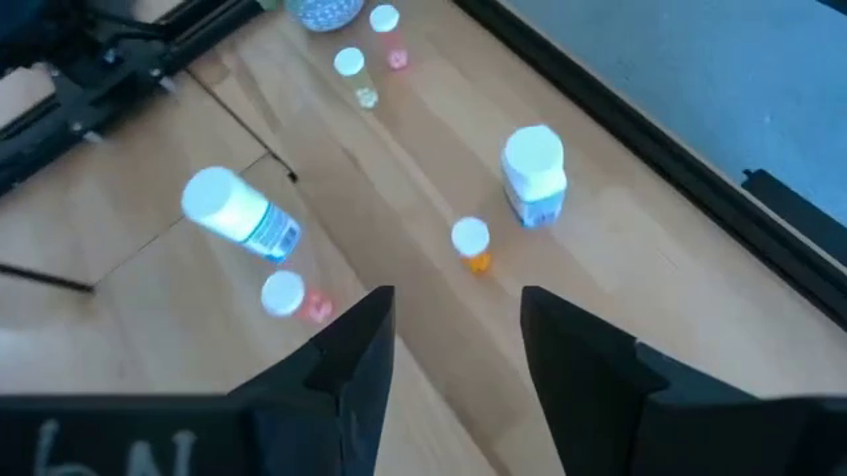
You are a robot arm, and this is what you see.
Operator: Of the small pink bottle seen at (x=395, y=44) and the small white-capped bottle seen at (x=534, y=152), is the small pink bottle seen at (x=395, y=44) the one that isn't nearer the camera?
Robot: yes
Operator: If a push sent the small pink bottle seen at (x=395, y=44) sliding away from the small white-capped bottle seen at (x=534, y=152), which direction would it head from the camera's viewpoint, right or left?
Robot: left
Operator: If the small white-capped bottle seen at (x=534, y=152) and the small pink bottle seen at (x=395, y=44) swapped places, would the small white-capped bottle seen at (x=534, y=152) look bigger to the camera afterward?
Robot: no
